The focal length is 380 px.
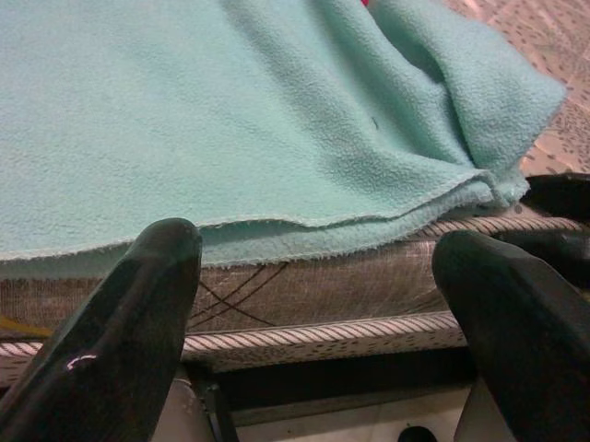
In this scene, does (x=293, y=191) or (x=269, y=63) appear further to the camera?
(x=269, y=63)

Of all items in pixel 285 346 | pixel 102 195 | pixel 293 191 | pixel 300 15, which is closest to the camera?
pixel 102 195

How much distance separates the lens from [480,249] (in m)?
0.084

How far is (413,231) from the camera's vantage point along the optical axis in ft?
0.624

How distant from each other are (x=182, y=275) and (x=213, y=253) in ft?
0.275

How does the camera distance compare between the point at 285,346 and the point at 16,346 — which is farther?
the point at 285,346

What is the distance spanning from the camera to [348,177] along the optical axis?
19.6cm

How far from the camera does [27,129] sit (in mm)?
170

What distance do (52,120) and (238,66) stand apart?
109mm

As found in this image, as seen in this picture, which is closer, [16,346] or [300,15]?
[16,346]

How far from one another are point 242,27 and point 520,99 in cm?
18.1

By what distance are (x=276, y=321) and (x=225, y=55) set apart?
6.62 inches

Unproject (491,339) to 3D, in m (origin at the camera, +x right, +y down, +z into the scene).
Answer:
(0.040, 0.025, 0.077)

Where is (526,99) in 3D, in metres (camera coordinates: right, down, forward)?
(0.120, -0.064, 0.193)

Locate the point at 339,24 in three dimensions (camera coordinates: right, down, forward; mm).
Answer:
(30, -140, 261)

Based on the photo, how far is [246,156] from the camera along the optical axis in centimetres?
19.3

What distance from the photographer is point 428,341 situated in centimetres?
29.4

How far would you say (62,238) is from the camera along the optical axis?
14.7cm

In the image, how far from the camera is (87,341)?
0.056 m

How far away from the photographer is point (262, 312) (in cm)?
19.9

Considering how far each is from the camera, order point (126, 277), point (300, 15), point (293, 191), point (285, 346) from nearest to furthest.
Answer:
point (126, 277) → point (293, 191) → point (285, 346) → point (300, 15)

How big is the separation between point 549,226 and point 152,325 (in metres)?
0.245

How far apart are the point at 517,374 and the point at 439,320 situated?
0.191 meters
